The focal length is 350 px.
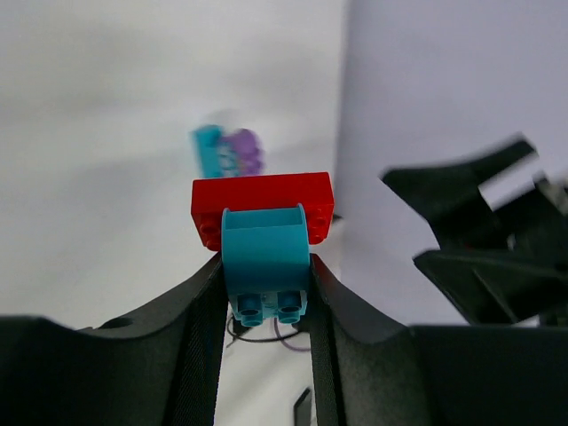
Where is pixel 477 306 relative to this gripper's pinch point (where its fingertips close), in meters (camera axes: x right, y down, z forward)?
(0.132, 0.042, 0.074)

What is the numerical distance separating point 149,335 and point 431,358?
0.155 feet

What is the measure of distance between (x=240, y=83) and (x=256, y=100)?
0.039 metres

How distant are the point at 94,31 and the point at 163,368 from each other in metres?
0.332

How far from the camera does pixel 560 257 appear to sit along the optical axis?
200 millimetres

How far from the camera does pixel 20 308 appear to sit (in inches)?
11.77

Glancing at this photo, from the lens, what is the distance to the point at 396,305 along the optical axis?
2.699ft

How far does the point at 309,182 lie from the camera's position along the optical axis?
0.157 m

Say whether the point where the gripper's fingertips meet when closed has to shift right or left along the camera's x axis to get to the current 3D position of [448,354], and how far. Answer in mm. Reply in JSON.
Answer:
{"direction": "right", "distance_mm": 21}

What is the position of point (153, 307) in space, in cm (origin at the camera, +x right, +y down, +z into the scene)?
(-3.2, 2.3, 8.6)

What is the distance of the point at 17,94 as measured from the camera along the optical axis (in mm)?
264

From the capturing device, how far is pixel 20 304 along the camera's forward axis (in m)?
0.298

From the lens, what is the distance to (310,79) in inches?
23.33

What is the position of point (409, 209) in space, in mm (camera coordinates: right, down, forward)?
(265, -11, 724)

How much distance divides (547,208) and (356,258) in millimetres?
596

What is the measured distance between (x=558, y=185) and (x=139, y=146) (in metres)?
0.370

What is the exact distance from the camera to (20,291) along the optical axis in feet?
0.971

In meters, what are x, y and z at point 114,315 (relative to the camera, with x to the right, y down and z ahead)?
(-0.184, 0.110, 0.379)

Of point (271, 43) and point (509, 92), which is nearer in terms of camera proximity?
point (271, 43)

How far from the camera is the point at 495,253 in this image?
203 millimetres

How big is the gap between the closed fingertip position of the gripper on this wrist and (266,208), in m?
0.021

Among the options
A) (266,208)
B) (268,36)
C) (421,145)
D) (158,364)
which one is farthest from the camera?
(421,145)

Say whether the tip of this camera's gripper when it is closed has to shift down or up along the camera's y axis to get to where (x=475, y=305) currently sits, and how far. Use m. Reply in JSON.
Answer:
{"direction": "down", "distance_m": 0.041}

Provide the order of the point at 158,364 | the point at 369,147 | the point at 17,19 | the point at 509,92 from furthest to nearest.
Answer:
the point at 369,147
the point at 509,92
the point at 17,19
the point at 158,364

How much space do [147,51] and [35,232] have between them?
200 mm

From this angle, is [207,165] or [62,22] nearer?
[62,22]

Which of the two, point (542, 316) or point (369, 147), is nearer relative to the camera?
point (542, 316)
